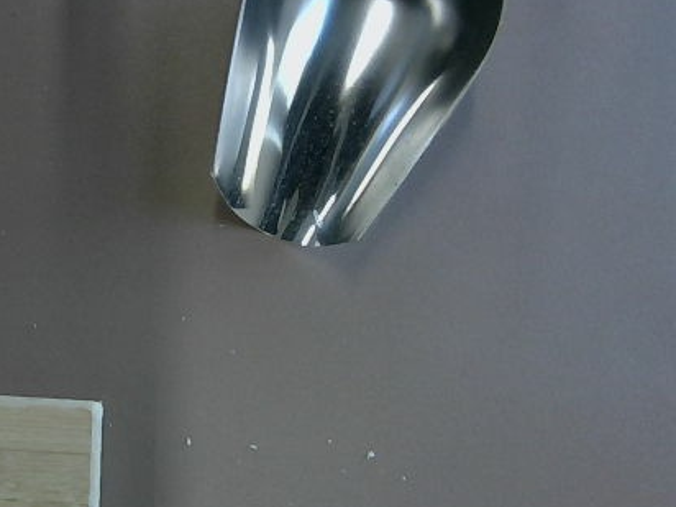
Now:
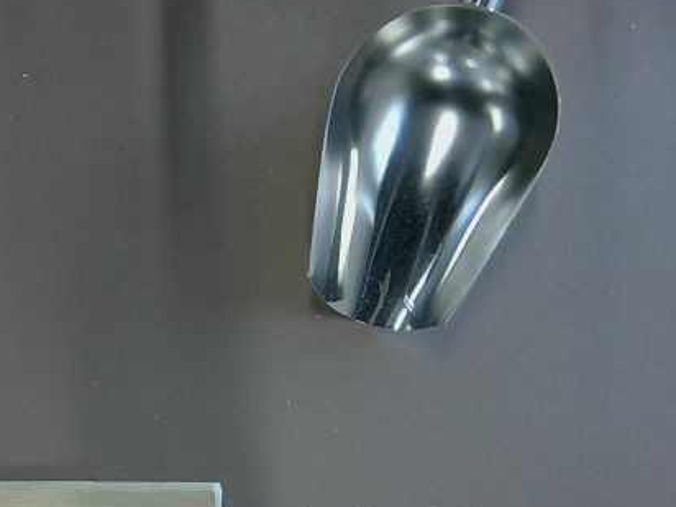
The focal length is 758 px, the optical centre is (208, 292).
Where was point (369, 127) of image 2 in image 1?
[292, 10]
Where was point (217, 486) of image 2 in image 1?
[97, 405]
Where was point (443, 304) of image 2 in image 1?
[358, 219]
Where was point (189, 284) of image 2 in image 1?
[81, 179]
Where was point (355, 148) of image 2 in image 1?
[273, 34]
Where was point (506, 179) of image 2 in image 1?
[439, 81]
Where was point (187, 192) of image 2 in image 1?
[85, 73]
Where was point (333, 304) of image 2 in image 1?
[239, 211]
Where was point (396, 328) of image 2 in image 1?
[304, 244]
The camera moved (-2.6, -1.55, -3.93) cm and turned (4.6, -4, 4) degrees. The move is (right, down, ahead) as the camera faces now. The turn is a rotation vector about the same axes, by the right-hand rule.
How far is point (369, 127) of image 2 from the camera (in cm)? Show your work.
Same point in image 1: (292, 10)
Lens distortion: small
Without the rotation = (292, 10) rotated by (-4.6, 4, -4) degrees = (326, 68)
Disparity in y = 68 − 127 = -59 px
Pixels from centre = 68 − 292 = -224 px
Depth = (focal length × move down − pixels from centre × move ahead) / disparity = (758 × (-1.55) − (-224) × (-3.93)) / (-59) = (-1174.9 − 880.32) / (-59) = -2055.22 / (-59) = 34.8 cm
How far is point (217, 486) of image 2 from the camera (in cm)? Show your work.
Same point in image 1: (97, 405)
Lens distortion: small
Without the rotation = (97, 405) rotated by (-4.6, 4, -4) degrees = (160, 473)
Disparity in x = 160 − 217 = -57 px
Pixels from centre = 160 − 208 = -48 px
Depth = (focal length × move right − pixels from centre × move ahead) / disparity = (758 × (-2.6) − (-48) × (-3.93)) / (-57) = (-1970.8 − 188.64) / (-57) = -2159.44 / (-57) = 37.9 cm
